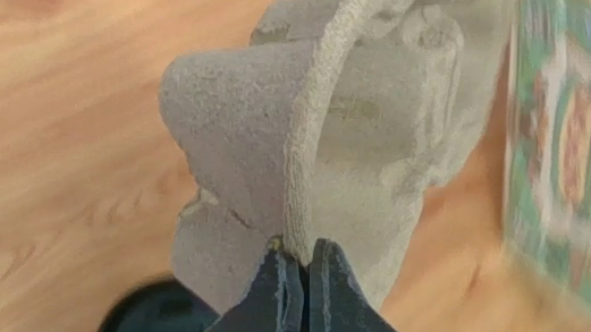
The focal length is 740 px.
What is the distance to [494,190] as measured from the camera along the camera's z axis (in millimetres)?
565

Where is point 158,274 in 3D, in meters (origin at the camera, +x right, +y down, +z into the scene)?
(-0.090, 0.071, 0.484)

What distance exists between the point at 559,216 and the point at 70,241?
1.023 feet

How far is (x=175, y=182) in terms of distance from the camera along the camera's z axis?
506 mm

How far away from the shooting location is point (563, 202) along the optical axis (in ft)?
1.479

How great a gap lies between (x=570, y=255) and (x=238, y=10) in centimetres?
29.4

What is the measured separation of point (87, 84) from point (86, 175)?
0.214 ft

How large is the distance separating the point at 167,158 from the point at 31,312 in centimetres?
13.3

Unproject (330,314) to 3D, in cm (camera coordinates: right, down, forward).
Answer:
(0.5, 2.0, 10.1)

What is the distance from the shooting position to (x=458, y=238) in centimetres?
54.6

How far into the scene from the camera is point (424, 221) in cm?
54.2

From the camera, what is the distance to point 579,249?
0.444m

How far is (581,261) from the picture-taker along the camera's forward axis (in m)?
0.443

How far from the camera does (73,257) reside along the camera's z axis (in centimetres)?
47.5

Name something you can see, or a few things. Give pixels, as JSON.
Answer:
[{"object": "grey moulded-pulp cup carrier", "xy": [344, 120]}]
